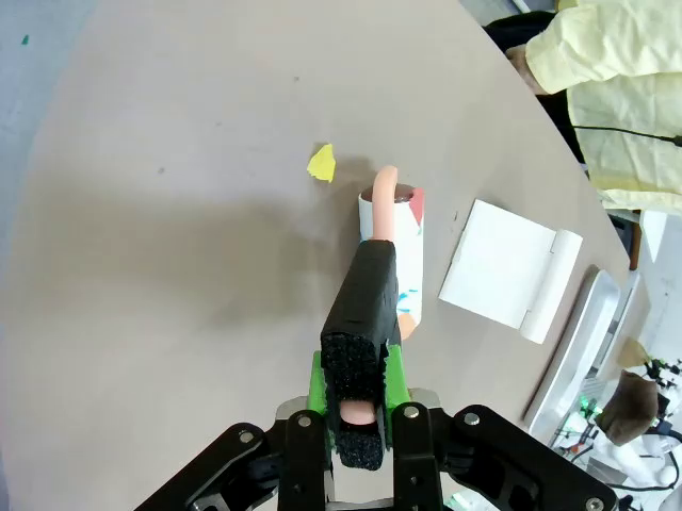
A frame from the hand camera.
Measured in 3D, the distance from the surface at (423, 445) to the surface at (646, 155) is 617 mm.
Between the surface at (299, 104) and the surface at (167, 336), the distance is 164 mm.
In terms of distance to the camera, between the surface at (126, 198) and the surface at (423, 445) the larger belongs to the surface at (126, 198).
